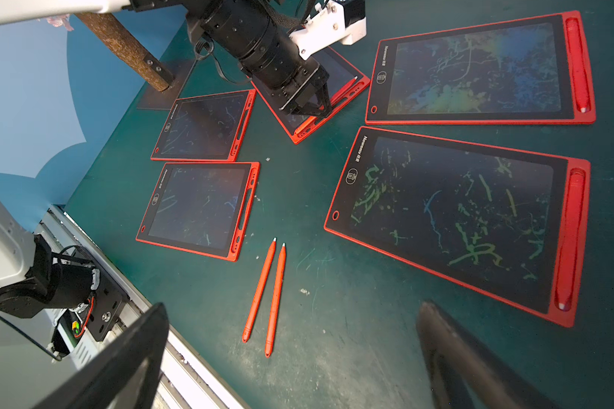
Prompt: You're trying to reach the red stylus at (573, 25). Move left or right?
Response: Right!

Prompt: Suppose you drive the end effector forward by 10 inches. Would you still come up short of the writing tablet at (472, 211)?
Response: no

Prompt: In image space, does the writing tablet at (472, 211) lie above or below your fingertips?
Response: In the picture, the writing tablet at (472, 211) is above the fingertips.

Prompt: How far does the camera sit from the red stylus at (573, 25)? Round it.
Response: About 12 inches from the camera.

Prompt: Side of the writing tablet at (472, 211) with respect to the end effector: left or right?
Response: Right, that's it.

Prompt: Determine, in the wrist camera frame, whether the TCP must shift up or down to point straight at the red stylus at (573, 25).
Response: Up from the camera's view.

